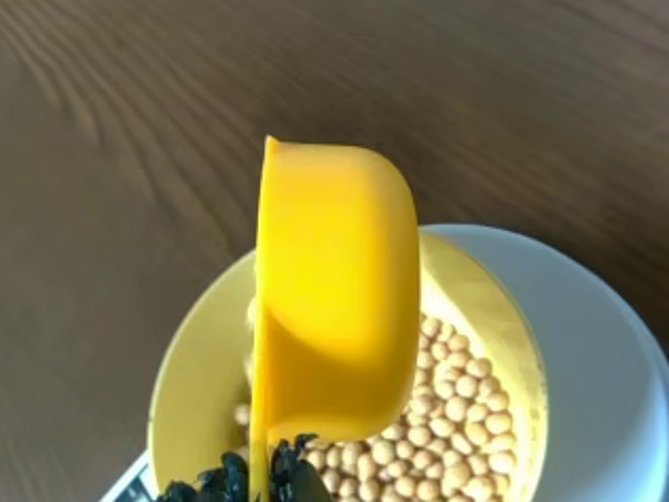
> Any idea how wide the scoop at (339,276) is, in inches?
1.2
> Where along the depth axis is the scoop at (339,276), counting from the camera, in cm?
12.8
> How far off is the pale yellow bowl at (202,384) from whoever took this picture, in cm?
23.7
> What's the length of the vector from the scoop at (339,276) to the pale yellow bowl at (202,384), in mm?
119
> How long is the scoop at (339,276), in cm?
6.2
